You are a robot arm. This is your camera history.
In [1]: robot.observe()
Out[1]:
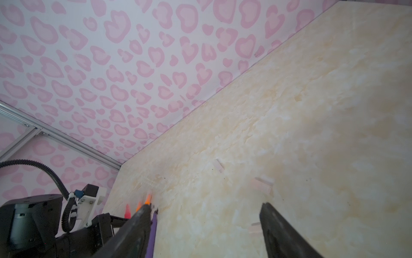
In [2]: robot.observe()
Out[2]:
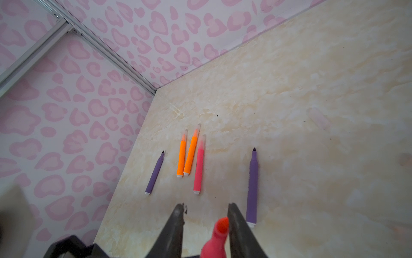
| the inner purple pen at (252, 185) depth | 25 centimetres |
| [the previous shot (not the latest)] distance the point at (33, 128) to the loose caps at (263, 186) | 96 centimetres |
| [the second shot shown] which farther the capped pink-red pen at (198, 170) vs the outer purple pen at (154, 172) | the outer purple pen |
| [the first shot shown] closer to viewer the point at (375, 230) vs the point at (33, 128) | the point at (375, 230) |
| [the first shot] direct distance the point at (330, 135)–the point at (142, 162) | 67 centimetres |
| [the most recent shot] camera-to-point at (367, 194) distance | 17 centimetres |
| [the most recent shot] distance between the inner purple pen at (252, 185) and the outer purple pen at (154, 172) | 30 centimetres |
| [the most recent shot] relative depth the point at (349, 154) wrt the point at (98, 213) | -37 centimetres |
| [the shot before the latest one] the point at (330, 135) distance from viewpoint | 24 centimetres |
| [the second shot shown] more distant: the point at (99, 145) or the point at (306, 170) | the point at (99, 145) |
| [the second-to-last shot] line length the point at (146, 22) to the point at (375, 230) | 65 centimetres |
